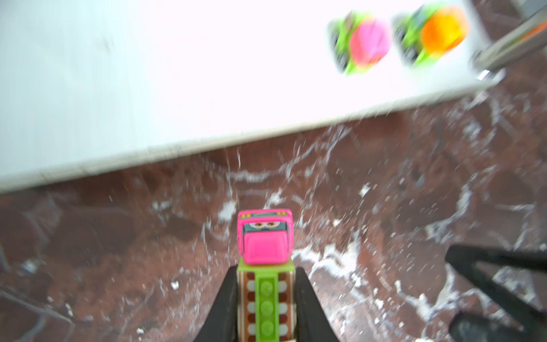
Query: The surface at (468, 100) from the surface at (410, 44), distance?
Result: I'd say 17.9cm.
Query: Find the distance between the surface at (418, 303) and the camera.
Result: Close to 20.6cm.
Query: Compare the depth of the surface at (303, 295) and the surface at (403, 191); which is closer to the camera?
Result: That would be the surface at (303, 295).
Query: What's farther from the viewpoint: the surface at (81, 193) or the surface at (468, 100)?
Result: The surface at (468, 100) is further.
